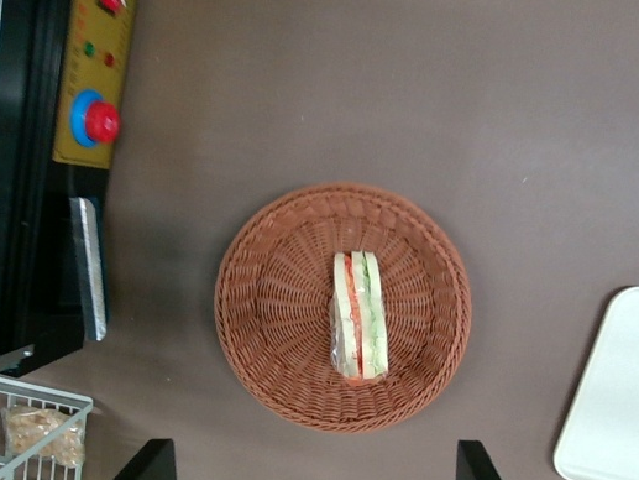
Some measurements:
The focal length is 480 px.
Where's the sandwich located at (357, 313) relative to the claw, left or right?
My answer: right.

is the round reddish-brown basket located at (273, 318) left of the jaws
Yes.

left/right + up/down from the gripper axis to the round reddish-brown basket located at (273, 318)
You'd move 87 mm left and 51 mm down.

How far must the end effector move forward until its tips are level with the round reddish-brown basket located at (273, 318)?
432 mm or so.

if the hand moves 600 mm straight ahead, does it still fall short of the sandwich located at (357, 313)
No.

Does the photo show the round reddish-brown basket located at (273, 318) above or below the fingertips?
The round reddish-brown basket located at (273, 318) appears above the fingertips in the photo.

